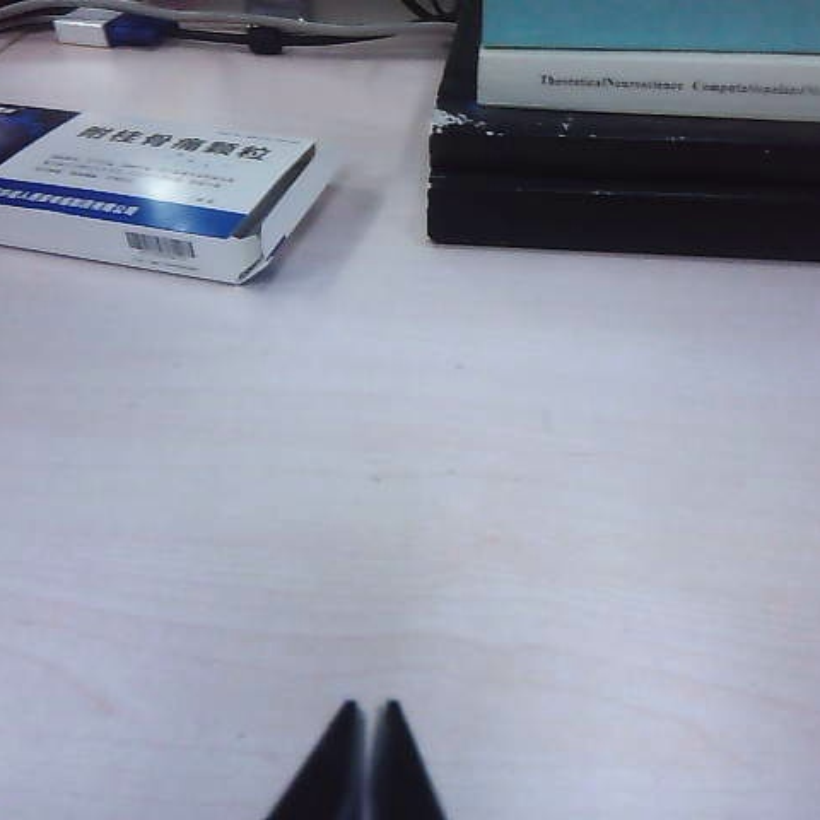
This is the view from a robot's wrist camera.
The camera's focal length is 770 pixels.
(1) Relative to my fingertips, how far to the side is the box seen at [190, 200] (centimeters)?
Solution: Left: 10.6 centimeters
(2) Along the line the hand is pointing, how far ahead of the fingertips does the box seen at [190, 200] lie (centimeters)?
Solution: 27.0 centimeters
